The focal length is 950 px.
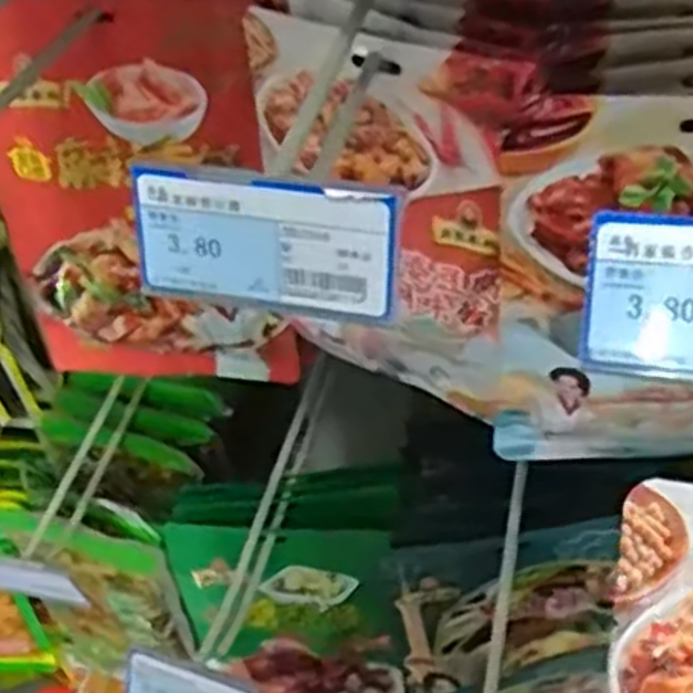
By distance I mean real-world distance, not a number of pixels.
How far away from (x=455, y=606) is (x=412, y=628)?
36 mm

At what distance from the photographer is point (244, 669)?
0.745 m

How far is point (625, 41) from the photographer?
38.0 cm

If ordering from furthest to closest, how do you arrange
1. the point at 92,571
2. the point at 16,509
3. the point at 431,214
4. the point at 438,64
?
the point at 16,509
the point at 92,571
the point at 431,214
the point at 438,64

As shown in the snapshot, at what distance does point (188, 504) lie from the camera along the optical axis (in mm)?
683

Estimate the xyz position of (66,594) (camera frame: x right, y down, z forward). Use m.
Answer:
(-0.193, 0.171, 0.653)

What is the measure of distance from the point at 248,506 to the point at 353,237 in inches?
16.95

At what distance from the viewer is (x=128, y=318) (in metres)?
0.571

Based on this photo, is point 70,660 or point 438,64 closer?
point 438,64

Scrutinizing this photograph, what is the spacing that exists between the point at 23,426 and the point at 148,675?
0.342 meters

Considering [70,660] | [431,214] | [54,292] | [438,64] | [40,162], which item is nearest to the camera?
[438,64]

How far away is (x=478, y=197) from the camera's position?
400 mm

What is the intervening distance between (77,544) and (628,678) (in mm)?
531

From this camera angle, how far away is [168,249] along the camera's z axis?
0.944ft

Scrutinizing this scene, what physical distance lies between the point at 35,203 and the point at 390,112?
0.752 ft

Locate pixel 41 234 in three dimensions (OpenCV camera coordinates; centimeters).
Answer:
(-17.6, -6.5, 54.4)

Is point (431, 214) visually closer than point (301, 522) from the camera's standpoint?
Yes

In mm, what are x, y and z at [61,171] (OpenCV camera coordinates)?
(-154, -95, 509)

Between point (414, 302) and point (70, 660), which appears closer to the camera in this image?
point (414, 302)

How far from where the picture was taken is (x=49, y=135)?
0.502 meters

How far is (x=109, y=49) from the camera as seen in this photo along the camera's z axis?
46.4cm

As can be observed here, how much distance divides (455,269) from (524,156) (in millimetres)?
80

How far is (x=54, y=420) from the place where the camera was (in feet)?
2.741
